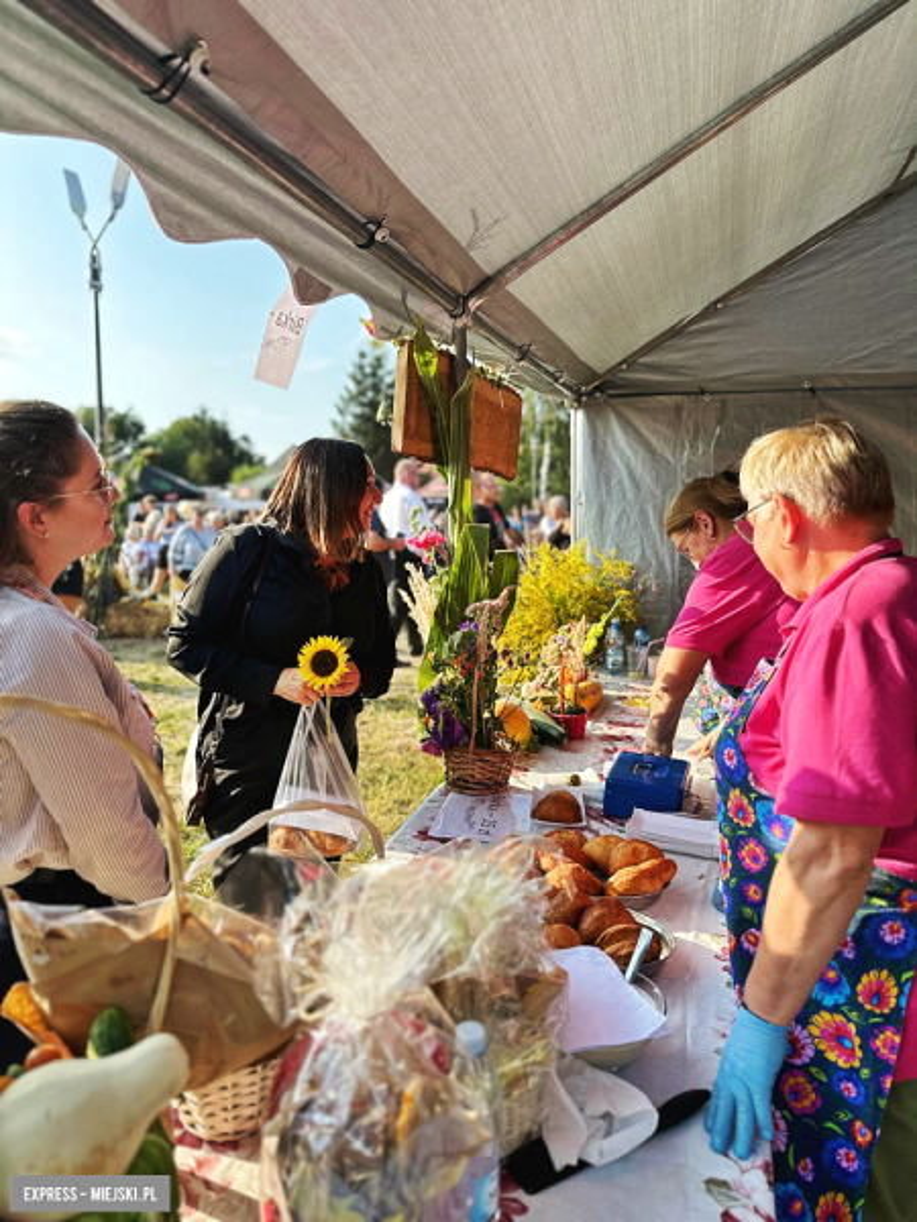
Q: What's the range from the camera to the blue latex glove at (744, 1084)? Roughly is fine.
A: approximately 4 feet
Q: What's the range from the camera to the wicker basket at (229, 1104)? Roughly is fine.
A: approximately 4 feet
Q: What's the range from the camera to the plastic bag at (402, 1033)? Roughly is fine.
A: approximately 3 feet
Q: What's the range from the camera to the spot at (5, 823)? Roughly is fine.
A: approximately 5 feet
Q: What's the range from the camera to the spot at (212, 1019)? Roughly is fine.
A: approximately 3 feet
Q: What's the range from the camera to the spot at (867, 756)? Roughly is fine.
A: approximately 4 feet
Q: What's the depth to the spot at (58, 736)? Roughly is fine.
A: approximately 5 feet
